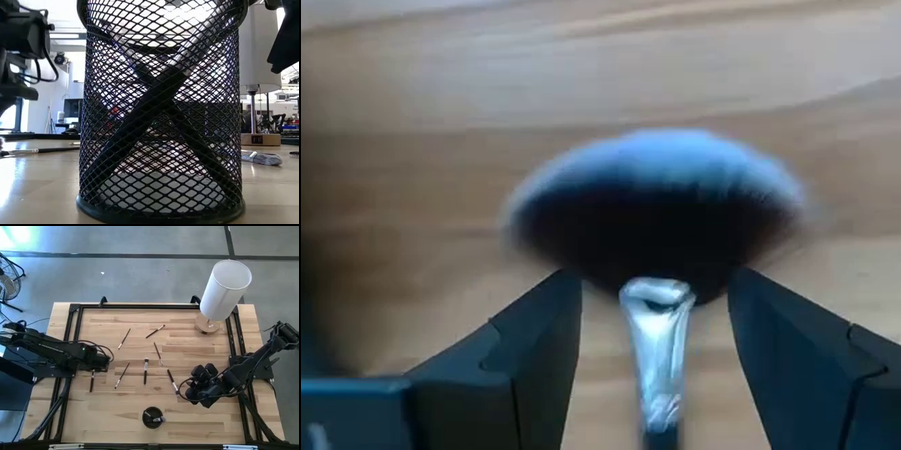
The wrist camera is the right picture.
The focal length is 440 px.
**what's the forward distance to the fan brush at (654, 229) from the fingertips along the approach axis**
about 1.0 cm

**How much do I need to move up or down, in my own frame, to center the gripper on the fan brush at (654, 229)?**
up: 1.2 cm

